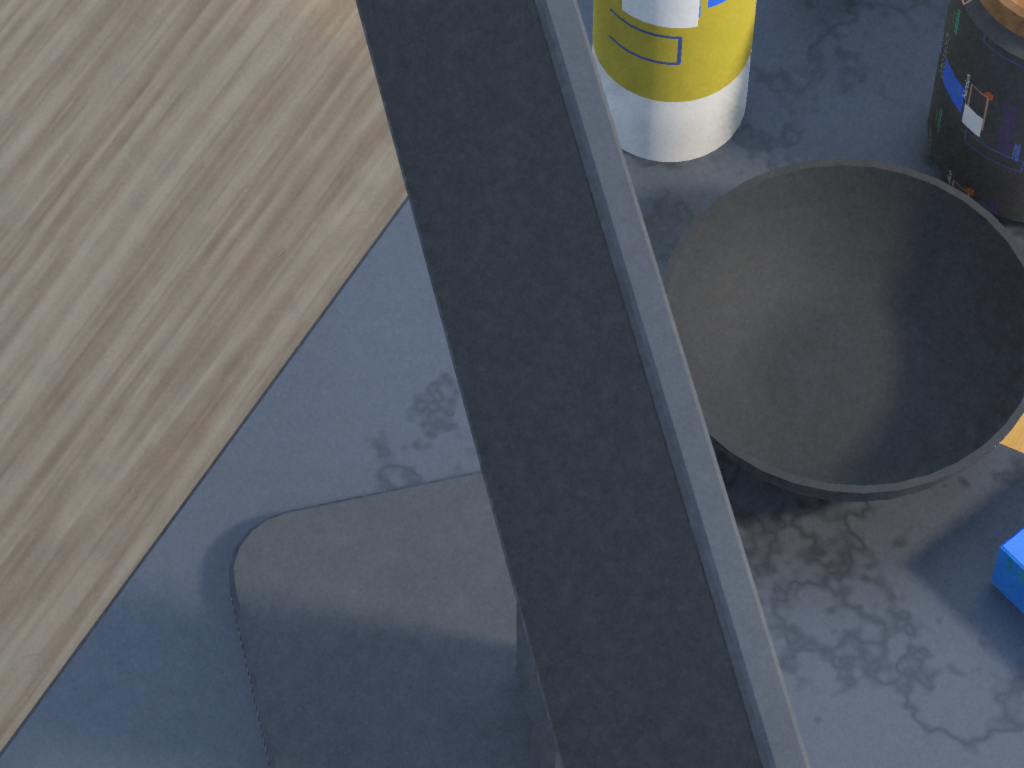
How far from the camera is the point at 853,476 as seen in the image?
1.331 metres

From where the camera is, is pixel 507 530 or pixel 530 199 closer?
pixel 530 199

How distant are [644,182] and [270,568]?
0.716ft

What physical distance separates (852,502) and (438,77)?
1.067 ft

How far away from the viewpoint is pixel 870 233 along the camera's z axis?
137.0 centimetres

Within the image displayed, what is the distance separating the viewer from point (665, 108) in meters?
1.379

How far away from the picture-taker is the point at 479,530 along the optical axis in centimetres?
131.8

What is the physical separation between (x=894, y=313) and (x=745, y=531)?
10.6 centimetres

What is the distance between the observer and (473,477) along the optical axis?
1329mm

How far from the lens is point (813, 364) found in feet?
4.461

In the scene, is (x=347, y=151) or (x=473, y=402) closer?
(x=473, y=402)

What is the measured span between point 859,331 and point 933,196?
0.057 metres

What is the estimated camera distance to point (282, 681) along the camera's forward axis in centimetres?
128.8

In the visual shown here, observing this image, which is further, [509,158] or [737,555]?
[509,158]

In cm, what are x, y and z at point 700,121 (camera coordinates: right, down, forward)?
(7.1, -9.9, 139.0)

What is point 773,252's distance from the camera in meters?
1.368

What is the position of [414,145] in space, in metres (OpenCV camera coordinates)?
(-0.031, -0.076, 1.176)
